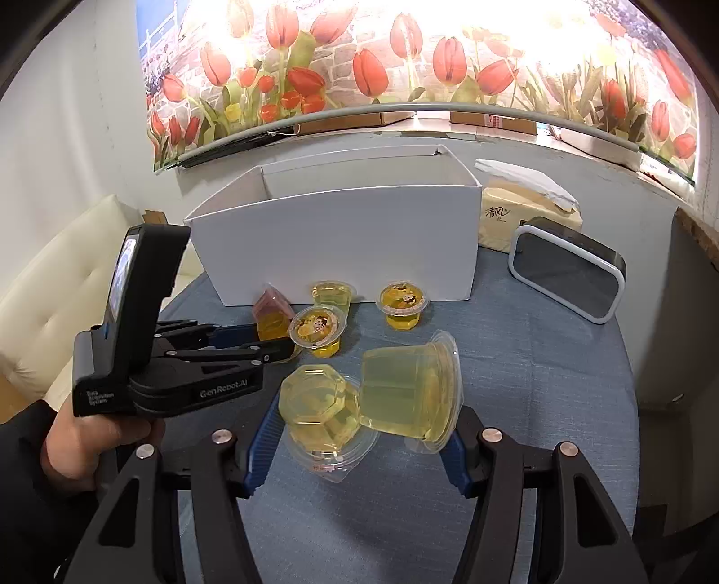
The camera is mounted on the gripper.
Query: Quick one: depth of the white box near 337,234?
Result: The camera is 231 millimetres from the white box near 337,234.
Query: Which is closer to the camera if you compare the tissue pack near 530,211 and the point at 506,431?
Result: The point at 506,431 is nearer the lens.
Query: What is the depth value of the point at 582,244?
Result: Estimated at 199 millimetres.
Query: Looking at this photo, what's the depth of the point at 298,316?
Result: Roughly 237 millimetres from the viewpoint.
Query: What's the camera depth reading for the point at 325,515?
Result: I'd estimate 141 millimetres.
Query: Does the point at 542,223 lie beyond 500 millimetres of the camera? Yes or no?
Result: no
